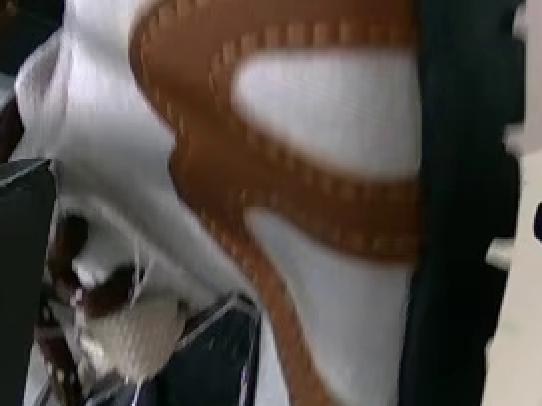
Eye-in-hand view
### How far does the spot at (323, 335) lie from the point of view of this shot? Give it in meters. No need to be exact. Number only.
0.10

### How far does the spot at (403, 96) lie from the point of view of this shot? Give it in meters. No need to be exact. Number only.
0.09

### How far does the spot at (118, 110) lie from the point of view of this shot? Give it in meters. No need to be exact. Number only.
0.10

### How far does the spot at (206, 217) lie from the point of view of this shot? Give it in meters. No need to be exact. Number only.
0.10

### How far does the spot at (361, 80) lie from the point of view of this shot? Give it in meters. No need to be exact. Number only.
0.09

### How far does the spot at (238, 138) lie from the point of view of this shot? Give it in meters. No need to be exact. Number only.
0.09

